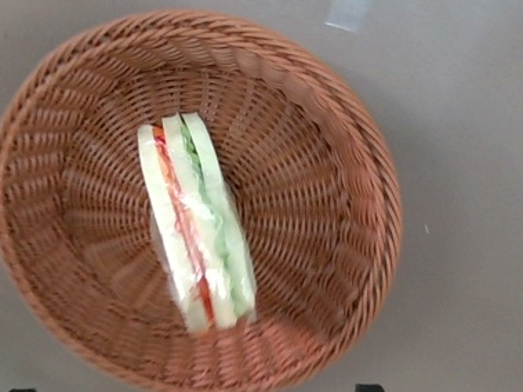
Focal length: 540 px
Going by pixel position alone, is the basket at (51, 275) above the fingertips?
yes
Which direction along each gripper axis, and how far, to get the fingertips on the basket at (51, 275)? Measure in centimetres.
left: 13 cm; down: 5 cm; forward: 26 cm
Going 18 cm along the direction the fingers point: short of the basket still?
yes
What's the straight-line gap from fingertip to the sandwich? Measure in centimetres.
roughly 18 cm
